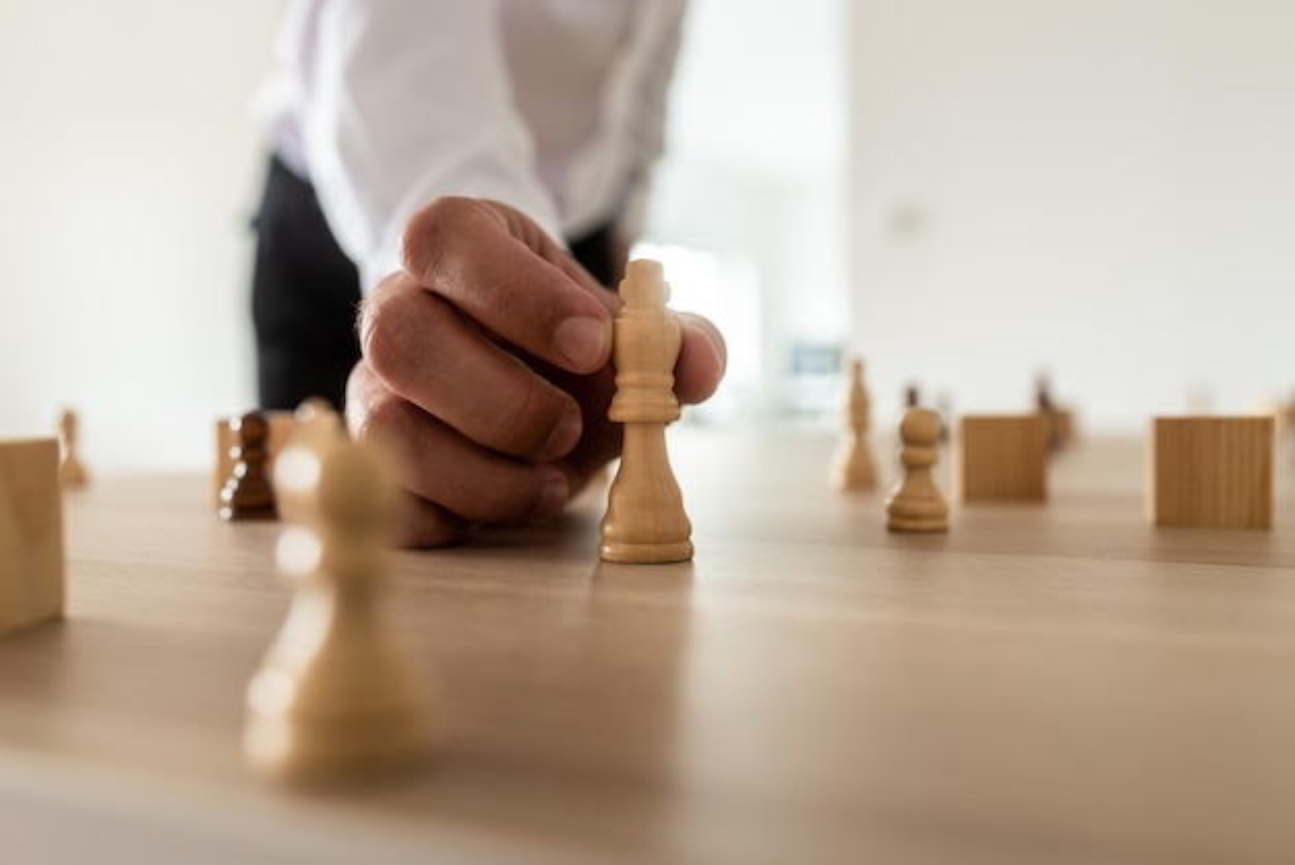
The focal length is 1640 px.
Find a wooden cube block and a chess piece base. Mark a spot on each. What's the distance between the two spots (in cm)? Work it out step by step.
Wooden cube block: at (1213, 472), depth ≈ 55.6 cm
Chess piece base: at (646, 553), depth ≈ 45.7 cm
Gap across the image ≈ 19.4 cm
Depth gap = 55.6 − 45.7 = 9.9 cm
Total distance = √(gap across the image² + depth gap²) = √(19.4² + 9.9²) = 21.8 cm
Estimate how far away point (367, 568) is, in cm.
29.5
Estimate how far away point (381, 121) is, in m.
0.69
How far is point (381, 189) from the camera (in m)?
0.69
